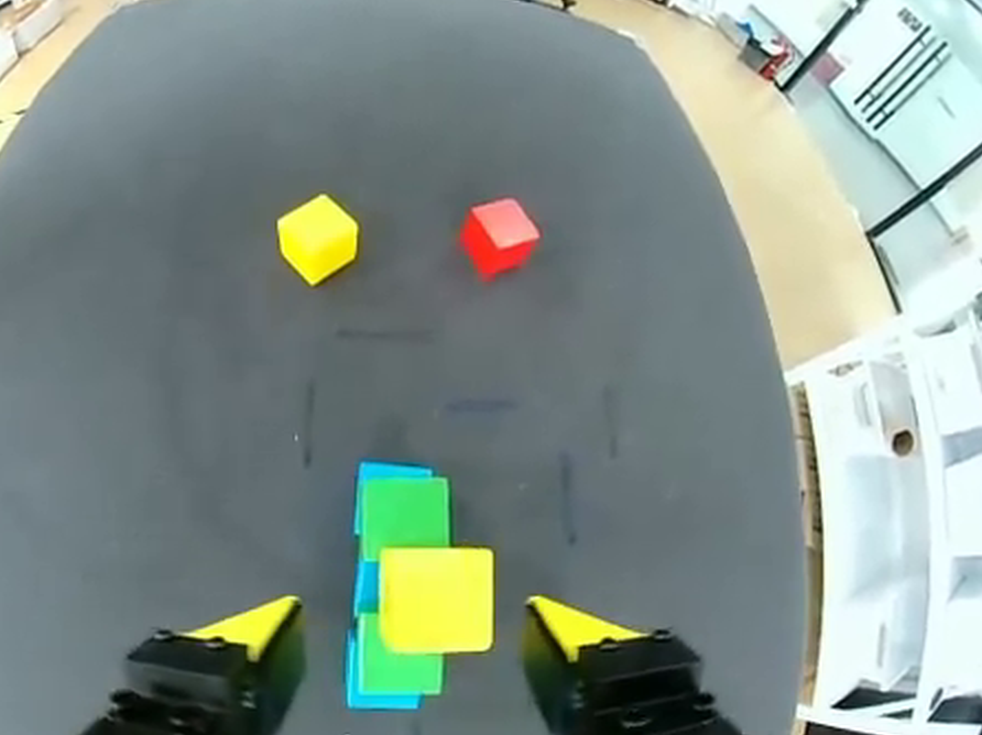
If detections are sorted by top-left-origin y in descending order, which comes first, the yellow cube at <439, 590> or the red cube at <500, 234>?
the yellow cube
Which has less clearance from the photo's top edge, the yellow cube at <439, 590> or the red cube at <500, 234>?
the red cube
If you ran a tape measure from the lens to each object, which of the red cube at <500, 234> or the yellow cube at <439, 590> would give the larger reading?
the red cube
